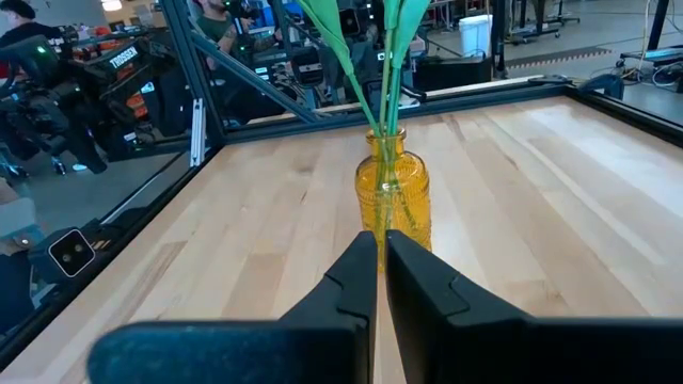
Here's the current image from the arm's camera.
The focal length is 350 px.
* **farther from lens, point <586, 253> or point <524, 88>:** point <524, 88>
* **depth reading for point <508, 299> (inches):** 11.1
* **larger camera distance point <447, 233> or point <592, 139>:** point <592, 139>
* **nearer the camera, point <316, 56> or point <486, 64>:** point <316, 56>
* **dist point <447, 233> to point <592, 139> (inches):** 12.2
